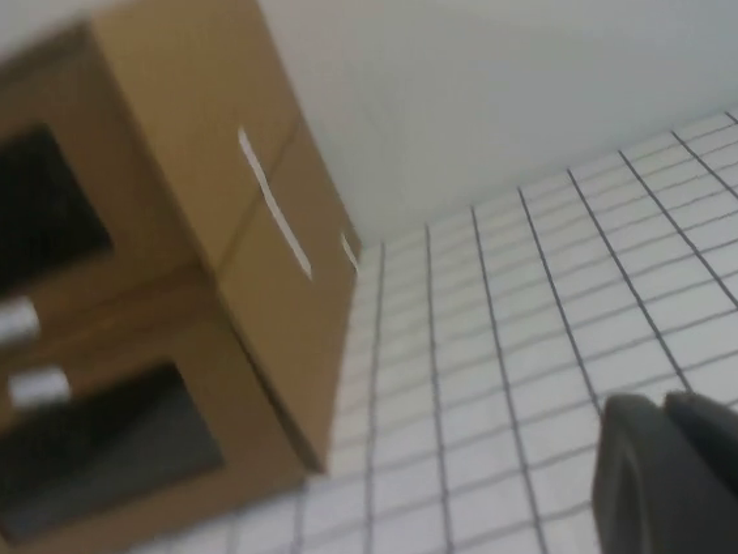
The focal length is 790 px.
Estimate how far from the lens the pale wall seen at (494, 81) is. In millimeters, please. Depth: 718 mm.
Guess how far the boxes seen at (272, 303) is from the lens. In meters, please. The boxes seen at (272, 303) sits about 0.513 m away.
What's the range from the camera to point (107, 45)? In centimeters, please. 40.5 cm from the camera.
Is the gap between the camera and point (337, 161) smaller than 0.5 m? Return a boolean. False
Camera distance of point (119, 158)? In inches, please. 16.5 in or so.
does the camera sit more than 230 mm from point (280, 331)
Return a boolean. True
